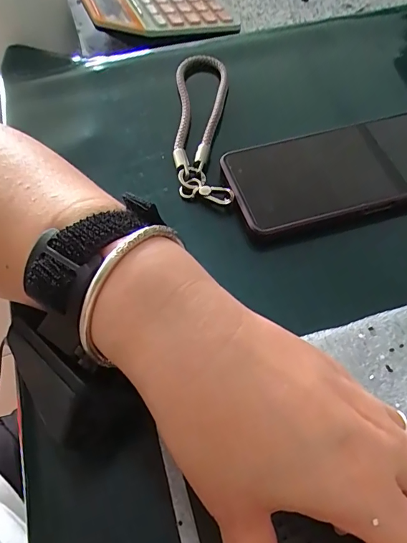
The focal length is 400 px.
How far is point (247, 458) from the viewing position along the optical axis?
0.133m

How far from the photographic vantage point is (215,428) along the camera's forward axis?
136mm

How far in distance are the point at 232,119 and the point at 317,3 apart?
0.317 metres

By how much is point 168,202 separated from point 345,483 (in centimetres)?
21.0

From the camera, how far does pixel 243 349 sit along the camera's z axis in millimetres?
144

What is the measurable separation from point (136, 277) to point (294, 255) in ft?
0.560

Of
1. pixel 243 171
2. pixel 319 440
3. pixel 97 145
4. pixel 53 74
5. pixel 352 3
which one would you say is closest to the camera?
pixel 319 440

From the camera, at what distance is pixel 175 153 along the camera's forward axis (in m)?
0.301

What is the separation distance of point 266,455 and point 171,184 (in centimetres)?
20.9

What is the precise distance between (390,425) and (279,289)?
0.158 metres

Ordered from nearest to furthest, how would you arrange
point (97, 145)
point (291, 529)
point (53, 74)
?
1. point (291, 529)
2. point (97, 145)
3. point (53, 74)

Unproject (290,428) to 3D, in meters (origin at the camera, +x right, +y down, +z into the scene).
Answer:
(0.028, 0.051, 0.132)

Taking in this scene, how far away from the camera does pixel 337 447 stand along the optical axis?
13.4 centimetres

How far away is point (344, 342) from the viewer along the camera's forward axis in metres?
0.228

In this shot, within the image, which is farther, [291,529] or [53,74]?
[53,74]

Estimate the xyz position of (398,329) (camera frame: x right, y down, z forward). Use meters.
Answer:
(0.110, 0.033, 0.228)

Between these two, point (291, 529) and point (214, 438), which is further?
point (291, 529)

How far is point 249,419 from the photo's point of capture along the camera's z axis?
13.3 cm

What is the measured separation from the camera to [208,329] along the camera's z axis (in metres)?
0.143

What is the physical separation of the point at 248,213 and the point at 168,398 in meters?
0.156

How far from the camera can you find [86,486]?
0.688 ft

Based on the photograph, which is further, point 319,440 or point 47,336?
point 47,336

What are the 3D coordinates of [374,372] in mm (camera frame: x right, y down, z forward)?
(93, 55, 220)
